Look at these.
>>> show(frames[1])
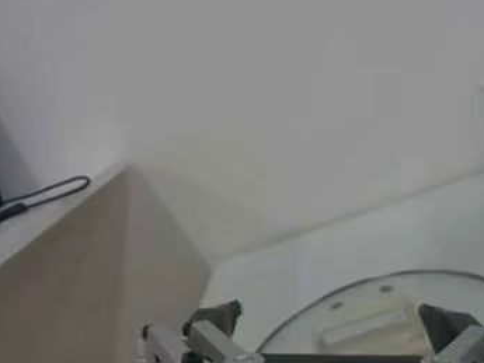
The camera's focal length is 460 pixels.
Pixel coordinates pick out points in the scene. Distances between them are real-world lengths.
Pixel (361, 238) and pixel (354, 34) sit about 26.8 cm from each other.
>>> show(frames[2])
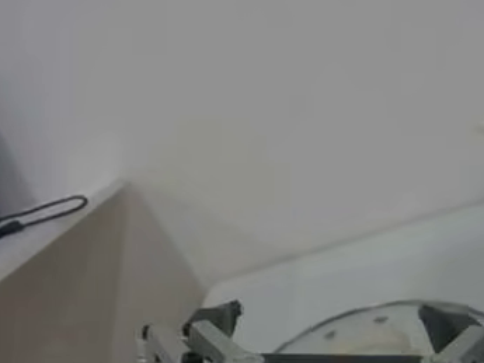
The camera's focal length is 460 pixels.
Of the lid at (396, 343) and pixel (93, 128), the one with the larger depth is pixel (93, 128).
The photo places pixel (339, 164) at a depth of 64.0 cm.
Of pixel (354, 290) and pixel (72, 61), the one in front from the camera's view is pixel (354, 290).
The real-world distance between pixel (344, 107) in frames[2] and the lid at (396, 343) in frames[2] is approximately 35.5 cm.
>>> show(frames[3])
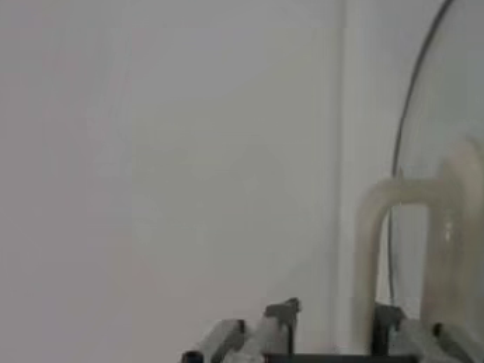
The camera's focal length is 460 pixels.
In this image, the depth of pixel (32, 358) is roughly 54.7 cm.
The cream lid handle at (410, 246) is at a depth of 27.9 cm.
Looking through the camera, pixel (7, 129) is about 49.1 cm away.
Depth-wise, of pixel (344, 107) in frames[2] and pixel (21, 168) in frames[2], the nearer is pixel (344, 107) in frames[2].
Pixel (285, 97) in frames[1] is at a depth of 63.2 cm.
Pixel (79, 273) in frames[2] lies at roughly 74.7 cm from the camera.
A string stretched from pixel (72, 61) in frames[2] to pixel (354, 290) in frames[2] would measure 48.0 cm.
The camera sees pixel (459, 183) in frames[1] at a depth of 61.4 cm.
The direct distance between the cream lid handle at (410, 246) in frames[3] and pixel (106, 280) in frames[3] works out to 35.9 cm.
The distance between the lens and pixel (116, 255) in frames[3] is 51.9 cm.
